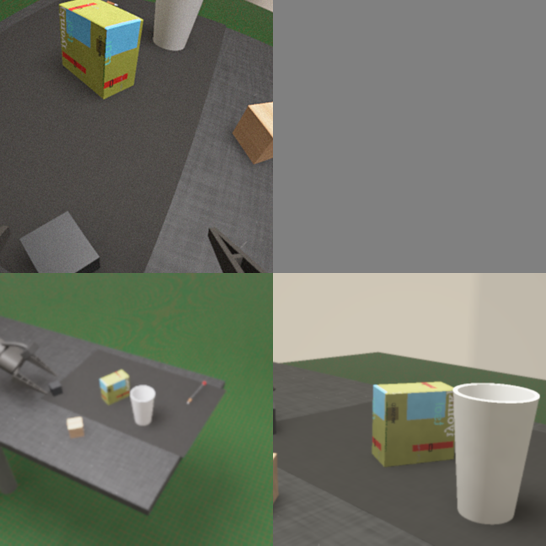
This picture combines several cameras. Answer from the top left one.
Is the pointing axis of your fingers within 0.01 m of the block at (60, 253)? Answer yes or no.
no

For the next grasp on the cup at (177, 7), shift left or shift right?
right

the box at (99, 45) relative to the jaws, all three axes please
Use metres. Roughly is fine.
left 0.01 m, up 0.11 m and forward 0.13 m

